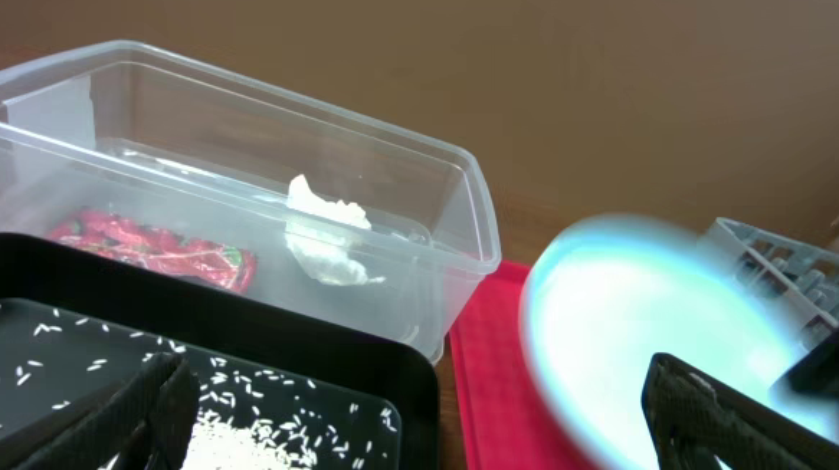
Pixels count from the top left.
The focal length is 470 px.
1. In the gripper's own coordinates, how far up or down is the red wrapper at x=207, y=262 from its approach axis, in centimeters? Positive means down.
10.0
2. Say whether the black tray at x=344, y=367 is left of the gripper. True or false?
True
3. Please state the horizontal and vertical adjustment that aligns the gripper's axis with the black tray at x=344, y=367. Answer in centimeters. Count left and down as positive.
4.7, 13.9
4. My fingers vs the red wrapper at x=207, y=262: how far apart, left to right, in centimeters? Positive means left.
14.7
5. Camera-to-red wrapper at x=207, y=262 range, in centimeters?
32.1
